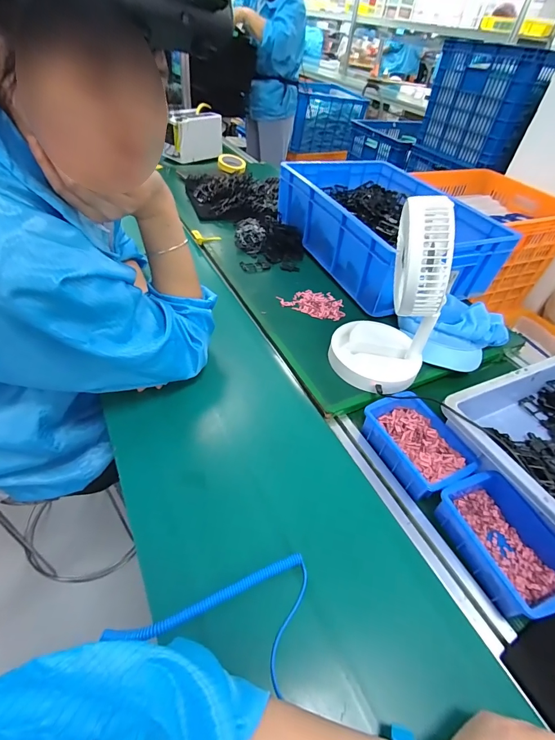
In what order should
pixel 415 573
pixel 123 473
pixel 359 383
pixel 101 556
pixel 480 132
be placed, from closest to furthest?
pixel 415 573 → pixel 123 473 → pixel 359 383 → pixel 101 556 → pixel 480 132

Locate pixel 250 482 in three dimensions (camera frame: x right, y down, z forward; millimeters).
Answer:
(-37, 151, 480)

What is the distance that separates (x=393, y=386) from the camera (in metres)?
0.59

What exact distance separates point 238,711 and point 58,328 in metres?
0.38

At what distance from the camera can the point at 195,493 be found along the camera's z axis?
46.1 centimetres

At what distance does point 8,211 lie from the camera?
32.9 cm

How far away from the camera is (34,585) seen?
3.276 feet

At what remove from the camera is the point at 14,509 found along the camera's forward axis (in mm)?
1036

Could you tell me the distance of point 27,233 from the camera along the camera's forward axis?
13.21 inches

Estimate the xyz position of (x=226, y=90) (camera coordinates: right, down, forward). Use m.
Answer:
(-0.270, -1.480, 1.897)

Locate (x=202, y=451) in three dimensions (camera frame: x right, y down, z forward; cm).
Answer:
(-10.6, 11.4, 50.3)

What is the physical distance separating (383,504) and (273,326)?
37.8 centimetres

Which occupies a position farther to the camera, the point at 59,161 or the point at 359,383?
the point at 359,383

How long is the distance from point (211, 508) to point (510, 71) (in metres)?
1.66

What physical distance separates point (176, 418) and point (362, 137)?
6.303ft

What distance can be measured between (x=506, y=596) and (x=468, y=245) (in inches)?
23.99

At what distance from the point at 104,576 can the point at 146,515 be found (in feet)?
2.77

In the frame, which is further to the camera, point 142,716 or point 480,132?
point 480,132

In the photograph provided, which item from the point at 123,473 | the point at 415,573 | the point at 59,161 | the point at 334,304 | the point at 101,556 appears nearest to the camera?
the point at 59,161

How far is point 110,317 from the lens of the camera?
41.2 cm

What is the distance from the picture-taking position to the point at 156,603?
38.1 centimetres

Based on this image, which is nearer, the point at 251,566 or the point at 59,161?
the point at 59,161

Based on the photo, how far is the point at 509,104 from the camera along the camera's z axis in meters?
1.26
